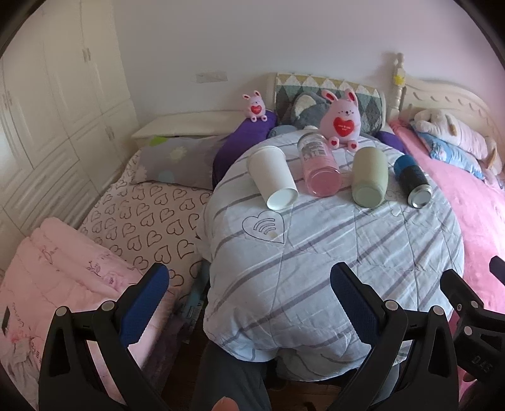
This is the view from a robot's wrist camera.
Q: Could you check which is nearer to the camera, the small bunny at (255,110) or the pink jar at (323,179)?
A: Looks like the pink jar.
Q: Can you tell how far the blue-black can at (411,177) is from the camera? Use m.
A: Its depth is about 0.284 m.
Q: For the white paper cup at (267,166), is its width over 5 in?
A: no
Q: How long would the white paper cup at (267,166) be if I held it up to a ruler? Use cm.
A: Around 10.9 cm long.
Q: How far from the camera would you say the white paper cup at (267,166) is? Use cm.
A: 30.3 cm from the camera.
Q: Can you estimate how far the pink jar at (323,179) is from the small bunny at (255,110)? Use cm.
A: Around 76.3 cm, point to point.
